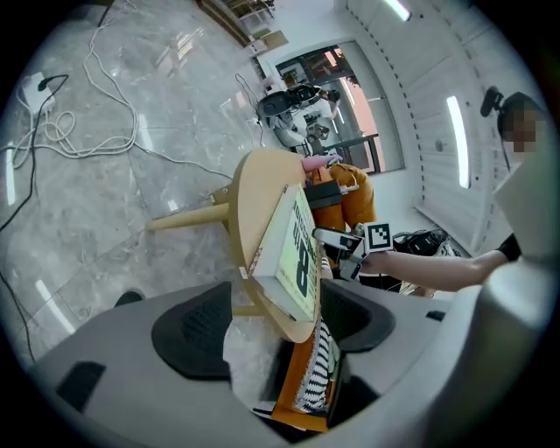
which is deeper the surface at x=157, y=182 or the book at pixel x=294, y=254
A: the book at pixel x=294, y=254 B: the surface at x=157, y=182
B: the surface at x=157, y=182
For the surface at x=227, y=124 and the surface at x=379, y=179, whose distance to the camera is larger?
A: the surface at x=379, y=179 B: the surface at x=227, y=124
A: the surface at x=379, y=179
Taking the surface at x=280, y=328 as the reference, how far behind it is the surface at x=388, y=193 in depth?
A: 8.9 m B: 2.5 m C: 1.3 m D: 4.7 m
B: 2.5 m
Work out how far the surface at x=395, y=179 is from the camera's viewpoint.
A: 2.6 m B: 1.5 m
A: 2.6 m
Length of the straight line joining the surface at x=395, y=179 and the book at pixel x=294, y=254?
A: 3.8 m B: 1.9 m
A: 3.8 m
